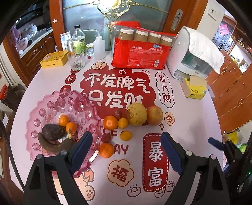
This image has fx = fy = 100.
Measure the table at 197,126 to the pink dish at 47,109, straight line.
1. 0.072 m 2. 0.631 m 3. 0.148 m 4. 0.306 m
2. 0.631 m

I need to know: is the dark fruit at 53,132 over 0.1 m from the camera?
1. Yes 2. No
1. Yes

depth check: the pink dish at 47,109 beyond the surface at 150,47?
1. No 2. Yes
1. No

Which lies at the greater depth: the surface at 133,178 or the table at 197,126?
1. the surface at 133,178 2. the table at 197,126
2. the table at 197,126

